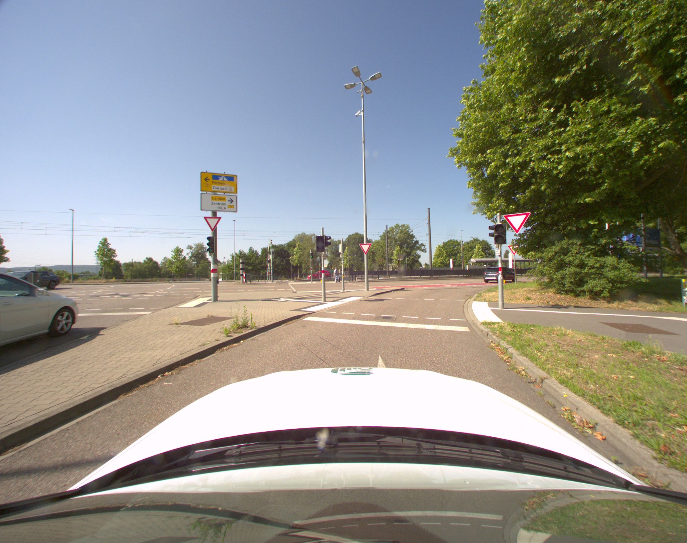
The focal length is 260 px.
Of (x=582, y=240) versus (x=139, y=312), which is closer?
(x=139, y=312)

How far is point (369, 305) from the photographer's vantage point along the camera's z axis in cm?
1078

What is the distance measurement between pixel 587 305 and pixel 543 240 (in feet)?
13.6

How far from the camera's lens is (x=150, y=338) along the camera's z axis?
5349 millimetres

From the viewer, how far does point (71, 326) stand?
6.18 m

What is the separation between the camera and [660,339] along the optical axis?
203 inches

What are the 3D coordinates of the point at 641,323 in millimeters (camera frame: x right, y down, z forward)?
(7720, 1388, 6773)

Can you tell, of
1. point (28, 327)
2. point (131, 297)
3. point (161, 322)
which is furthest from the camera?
point (131, 297)

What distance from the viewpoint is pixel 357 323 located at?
7186mm

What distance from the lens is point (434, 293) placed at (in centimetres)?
1565

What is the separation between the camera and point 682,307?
9448mm

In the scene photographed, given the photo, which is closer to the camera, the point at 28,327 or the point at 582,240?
the point at 28,327

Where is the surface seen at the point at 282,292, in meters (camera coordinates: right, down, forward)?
(-4.11, 1.39, 16.15)

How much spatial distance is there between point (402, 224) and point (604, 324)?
2968 inches

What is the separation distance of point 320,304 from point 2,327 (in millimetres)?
8234

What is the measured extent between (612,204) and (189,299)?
2025 centimetres

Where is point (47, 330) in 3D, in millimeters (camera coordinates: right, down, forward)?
(-6511, 1284, 5559)

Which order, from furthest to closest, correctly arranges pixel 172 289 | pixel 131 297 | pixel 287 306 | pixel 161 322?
pixel 172 289 > pixel 131 297 > pixel 287 306 > pixel 161 322

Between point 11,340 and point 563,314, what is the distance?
1343 cm

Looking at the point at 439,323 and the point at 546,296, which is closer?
the point at 439,323

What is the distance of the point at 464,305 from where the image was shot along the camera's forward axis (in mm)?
10548

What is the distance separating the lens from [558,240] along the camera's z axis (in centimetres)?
1222

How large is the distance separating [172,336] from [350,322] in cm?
430
